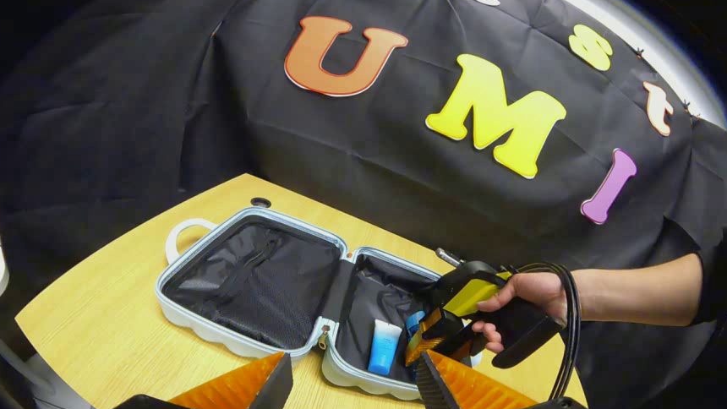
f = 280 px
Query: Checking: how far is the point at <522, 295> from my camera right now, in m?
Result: 0.234
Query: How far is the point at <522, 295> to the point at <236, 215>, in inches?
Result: 17.9
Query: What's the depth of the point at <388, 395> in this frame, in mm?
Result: 278
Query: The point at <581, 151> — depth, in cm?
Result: 58.8
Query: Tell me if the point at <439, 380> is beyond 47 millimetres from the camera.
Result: yes
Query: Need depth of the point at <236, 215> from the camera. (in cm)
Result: 44.0
